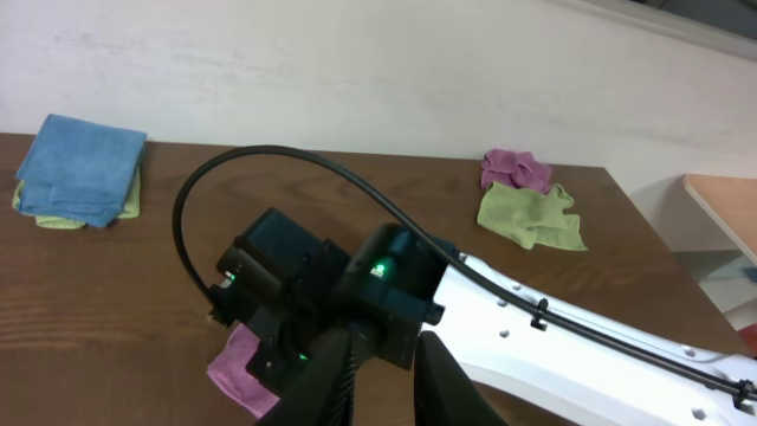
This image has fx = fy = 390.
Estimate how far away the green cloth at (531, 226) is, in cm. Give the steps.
Actual size: about 11.8 cm
Edge pixels: (531, 248), (533, 191)
Apparent size = sqrt((533 - 531)^2 + (248 - 191)^2) = 57 px
Depth = focal length * actual size / apparent size = 390 * 11.8 / 57 = 80.7 cm
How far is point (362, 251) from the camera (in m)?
0.245
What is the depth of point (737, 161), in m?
1.165
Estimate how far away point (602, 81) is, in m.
0.806
